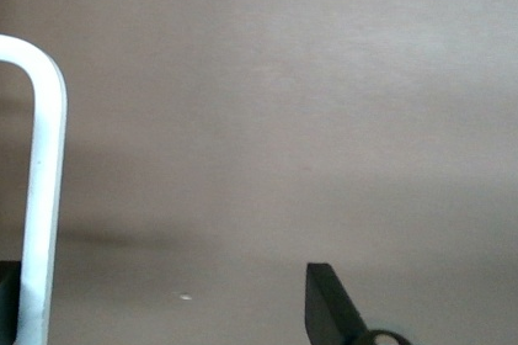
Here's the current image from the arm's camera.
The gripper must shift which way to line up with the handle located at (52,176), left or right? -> left
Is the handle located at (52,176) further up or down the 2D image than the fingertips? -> up
